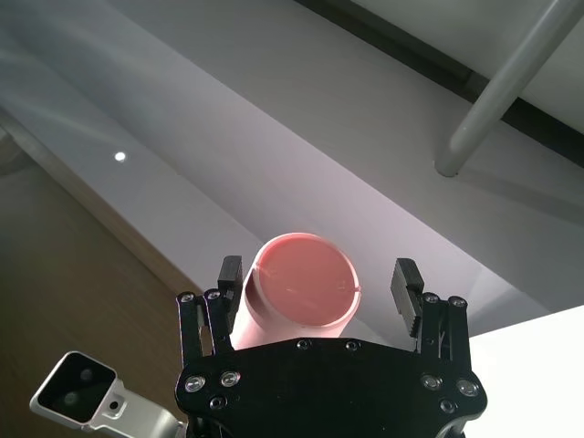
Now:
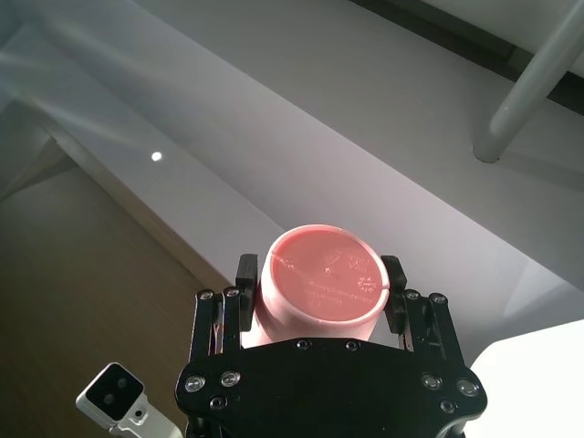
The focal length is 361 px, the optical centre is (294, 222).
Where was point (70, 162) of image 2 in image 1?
[29, 160]
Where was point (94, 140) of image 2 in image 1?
[56, 138]
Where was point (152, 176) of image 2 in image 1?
[119, 178]
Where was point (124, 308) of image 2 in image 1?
[86, 314]
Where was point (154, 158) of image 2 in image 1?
[118, 158]
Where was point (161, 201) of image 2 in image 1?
[128, 203]
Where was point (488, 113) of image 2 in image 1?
[449, 131]
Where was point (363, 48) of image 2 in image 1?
[335, 63]
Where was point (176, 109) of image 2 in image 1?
[147, 111]
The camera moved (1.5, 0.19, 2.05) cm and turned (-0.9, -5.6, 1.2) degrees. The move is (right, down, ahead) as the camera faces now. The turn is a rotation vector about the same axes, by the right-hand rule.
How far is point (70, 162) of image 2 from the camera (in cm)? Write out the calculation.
Same point in image 1: (29, 160)
Lens distortion: small
Corrected for the turn = (29, 160) rotated by (0.9, 5.6, -1.2) degrees = (78, 163)
Shift in x = 78 - 70 = 8 px, too small to triangulate
Estimated depth ~ 138.8 cm
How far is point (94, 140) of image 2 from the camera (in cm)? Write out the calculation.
Same point in image 1: (56, 138)
Lens distortion: small
Corrected for the turn = (56, 138) rotated by (0.9, 5.6, -1.2) degrees = (101, 141)
Shift in x = 101 - 94 = 7 px, too small to triangulate
Estimated depth ~ 134.1 cm
